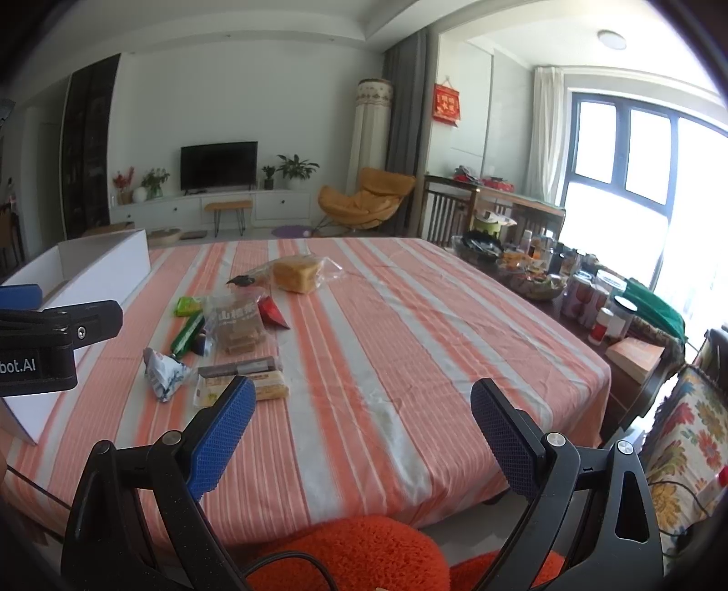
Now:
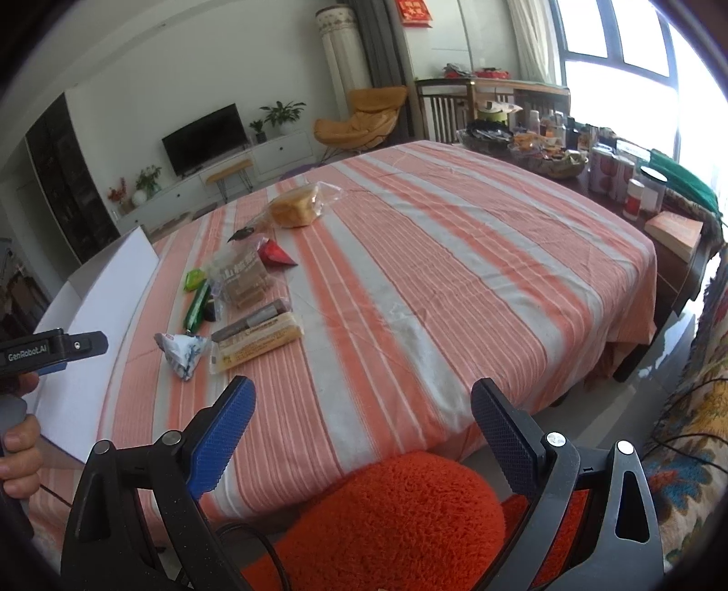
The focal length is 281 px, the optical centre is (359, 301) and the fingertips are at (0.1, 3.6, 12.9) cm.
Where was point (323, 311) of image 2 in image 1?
[309, 380]
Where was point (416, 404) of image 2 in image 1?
[384, 476]
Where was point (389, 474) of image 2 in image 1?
[358, 528]
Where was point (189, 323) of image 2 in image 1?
[177, 348]
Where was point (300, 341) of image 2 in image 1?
[284, 400]
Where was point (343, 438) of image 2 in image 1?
[316, 493]
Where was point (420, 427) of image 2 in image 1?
[385, 495]
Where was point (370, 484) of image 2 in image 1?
[342, 534]
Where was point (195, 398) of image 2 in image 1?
[170, 421]
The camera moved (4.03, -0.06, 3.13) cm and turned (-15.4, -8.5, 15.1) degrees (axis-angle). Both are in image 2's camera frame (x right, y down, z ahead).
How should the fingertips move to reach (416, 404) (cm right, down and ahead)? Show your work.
Same point in image 1: (384, 476)
Lens distortion: too large to triangulate
Depth by eye ≈ 19.1 cm
Right of the camera ≈ 4.1 cm
Down from the camera ≈ 7.5 cm
From the fingertips = (right, down, depth) - fingertips = (4.1, 7.5, 19.1) - (0.1, 3.6, 12.9) = (4.0, 3.9, 6.2) cm
Between the fingers? no
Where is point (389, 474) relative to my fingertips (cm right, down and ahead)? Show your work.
Same point in image 1: (358, 528)
Lens distortion: too large to triangulate
Depth by eye ≈ 14.8 cm
Right of the camera ≈ 1.8 cm
Down from the camera ≈ 10.6 cm
From the fingertips = (right, down, depth) - fingertips = (1.8, 10.6, 14.8) - (0.1, 3.6, 12.9) = (1.7, 7.0, 1.9) cm
Between the fingers? no
